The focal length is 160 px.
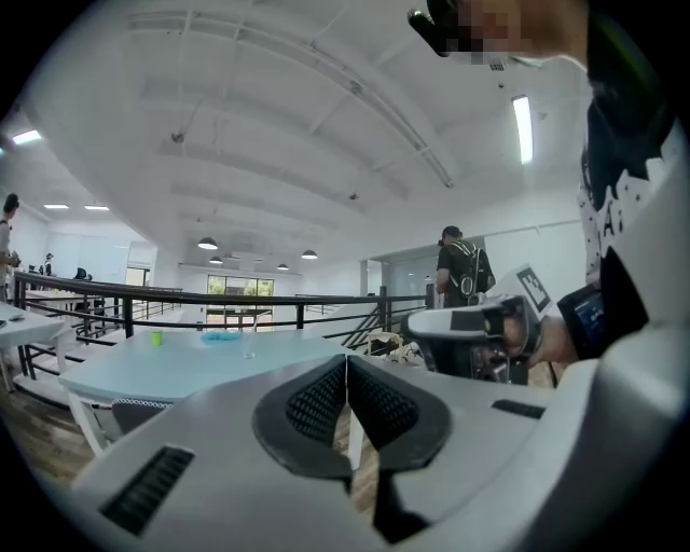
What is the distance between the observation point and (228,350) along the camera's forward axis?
694 millimetres

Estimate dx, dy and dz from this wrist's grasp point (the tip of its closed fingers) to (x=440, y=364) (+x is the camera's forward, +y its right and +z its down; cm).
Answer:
(5.1, 10.3, 5.2)

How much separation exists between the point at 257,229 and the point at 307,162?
372.9 centimetres

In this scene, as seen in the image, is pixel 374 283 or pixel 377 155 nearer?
pixel 377 155

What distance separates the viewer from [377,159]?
9.830ft

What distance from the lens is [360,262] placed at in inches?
226.95

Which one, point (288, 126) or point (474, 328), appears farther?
point (288, 126)

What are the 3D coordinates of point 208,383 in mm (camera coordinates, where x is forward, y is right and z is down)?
(398, -467, 371)

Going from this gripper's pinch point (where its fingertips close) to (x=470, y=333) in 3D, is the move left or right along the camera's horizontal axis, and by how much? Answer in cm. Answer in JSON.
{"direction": "right", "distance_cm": 11.4}

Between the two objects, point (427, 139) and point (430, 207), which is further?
point (430, 207)

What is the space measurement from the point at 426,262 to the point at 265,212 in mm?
5683

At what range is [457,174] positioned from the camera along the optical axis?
285.6 cm

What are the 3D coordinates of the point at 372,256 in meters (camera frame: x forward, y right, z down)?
(5.249, 0.879, -0.617)

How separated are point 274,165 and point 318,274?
5.009 metres

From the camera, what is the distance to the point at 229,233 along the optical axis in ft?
19.420

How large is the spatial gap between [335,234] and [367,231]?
5.639 ft

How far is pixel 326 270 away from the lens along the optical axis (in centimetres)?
718.9

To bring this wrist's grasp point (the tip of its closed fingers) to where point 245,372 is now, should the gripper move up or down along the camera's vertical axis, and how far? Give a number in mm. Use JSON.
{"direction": "down", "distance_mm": 329}

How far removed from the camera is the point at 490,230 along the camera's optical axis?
8.709ft

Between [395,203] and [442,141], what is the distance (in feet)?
7.840

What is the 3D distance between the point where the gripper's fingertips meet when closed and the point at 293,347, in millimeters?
926

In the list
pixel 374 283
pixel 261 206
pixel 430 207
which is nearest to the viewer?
pixel 430 207

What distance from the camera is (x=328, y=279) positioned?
23.152ft

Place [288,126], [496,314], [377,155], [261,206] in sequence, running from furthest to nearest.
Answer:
[261,206]
[377,155]
[288,126]
[496,314]

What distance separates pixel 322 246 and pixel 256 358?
7.000m

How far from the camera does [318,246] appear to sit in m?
7.637

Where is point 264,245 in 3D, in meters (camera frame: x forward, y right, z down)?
(6.681, -3.543, -1.304)
